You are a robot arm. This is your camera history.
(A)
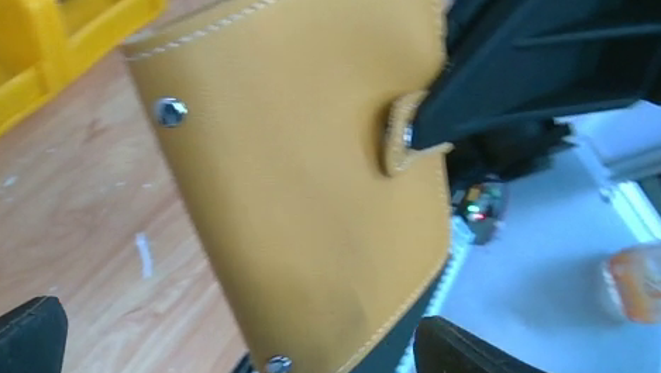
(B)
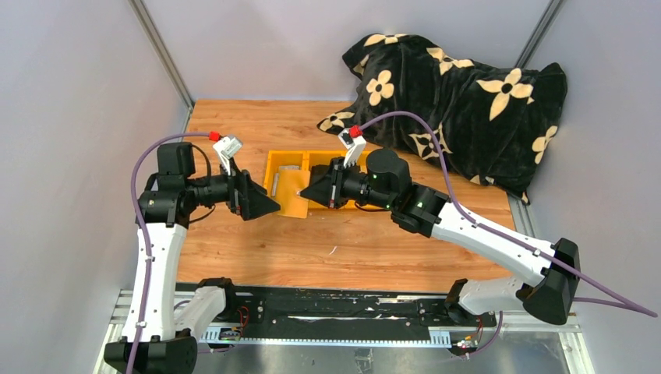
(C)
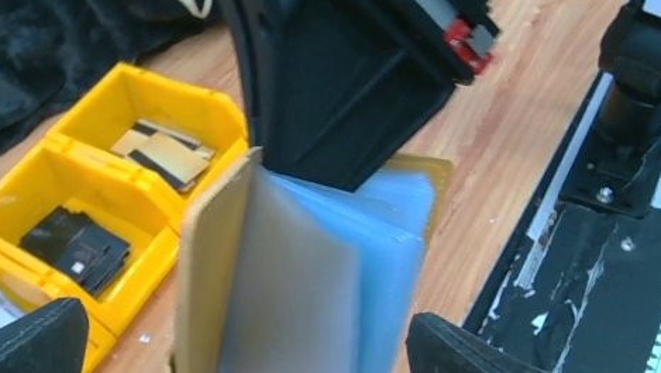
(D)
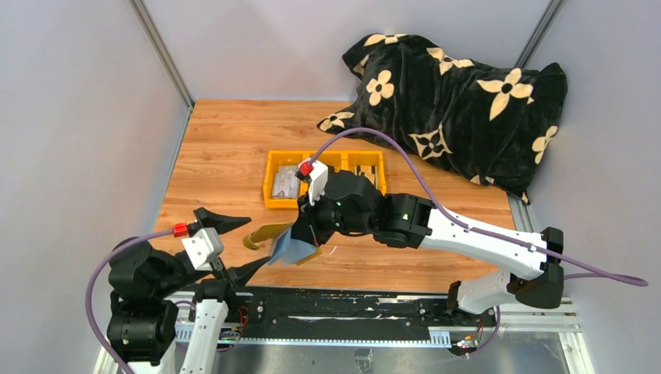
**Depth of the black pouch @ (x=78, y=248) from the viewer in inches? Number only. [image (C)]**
21.7

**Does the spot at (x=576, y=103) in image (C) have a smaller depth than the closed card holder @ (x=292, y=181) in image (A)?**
No.

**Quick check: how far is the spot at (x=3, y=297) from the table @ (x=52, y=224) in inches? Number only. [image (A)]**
2.4

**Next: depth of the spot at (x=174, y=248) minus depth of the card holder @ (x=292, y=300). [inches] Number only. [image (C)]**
12.7

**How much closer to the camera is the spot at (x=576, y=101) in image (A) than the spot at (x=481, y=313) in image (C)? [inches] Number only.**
12.4

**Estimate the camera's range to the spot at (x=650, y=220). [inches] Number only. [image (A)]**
38.5

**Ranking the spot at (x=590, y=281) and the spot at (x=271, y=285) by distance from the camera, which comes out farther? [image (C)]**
spot at (x=590, y=281)

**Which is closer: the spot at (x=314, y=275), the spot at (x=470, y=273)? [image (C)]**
spot at (x=314, y=275)

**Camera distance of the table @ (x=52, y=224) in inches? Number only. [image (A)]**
15.5

